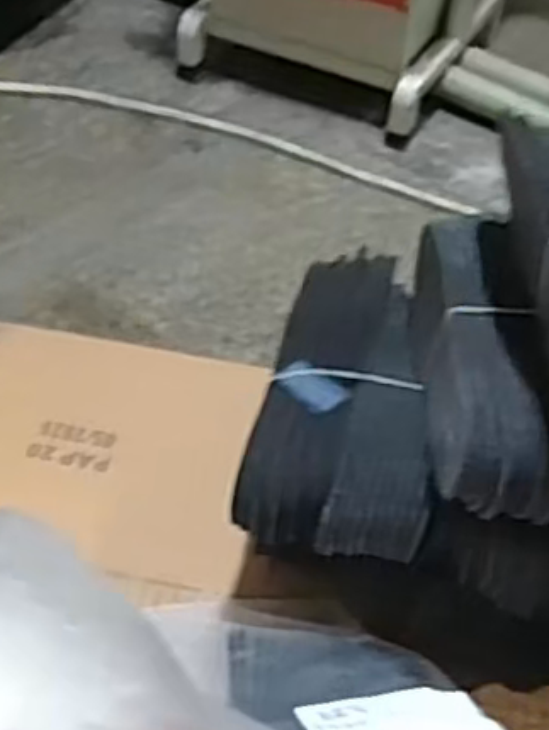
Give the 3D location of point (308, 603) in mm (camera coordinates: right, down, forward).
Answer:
(20, 141, 613)

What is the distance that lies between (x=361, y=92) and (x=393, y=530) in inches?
50.36

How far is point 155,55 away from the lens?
72.48 inches

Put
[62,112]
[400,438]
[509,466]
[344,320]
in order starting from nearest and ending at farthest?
[509,466] < [400,438] < [344,320] < [62,112]

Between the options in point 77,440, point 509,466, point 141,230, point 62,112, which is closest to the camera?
point 509,466

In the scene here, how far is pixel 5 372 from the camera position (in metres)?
0.75

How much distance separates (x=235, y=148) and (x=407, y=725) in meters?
1.27

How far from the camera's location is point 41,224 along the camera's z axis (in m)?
1.45

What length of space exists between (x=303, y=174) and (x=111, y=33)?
0.56 metres

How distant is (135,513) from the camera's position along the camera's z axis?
674mm

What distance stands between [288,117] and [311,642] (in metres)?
1.28

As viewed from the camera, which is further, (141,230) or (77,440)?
(141,230)

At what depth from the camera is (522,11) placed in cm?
208.4

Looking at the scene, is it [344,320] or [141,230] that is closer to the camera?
[344,320]

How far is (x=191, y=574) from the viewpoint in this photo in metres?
0.64

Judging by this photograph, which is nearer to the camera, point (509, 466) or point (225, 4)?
point (509, 466)

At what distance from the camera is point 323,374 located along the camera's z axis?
1.916ft

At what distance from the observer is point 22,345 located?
2.512 feet

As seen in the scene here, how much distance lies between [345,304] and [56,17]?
60.58 inches

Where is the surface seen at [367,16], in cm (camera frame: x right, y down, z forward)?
(13.8, -51.6, 161.6)

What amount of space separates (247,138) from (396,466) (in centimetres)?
120.1

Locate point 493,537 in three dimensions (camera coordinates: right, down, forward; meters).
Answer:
(0.105, 0.083, 0.506)

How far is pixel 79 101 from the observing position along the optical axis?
1.68 metres
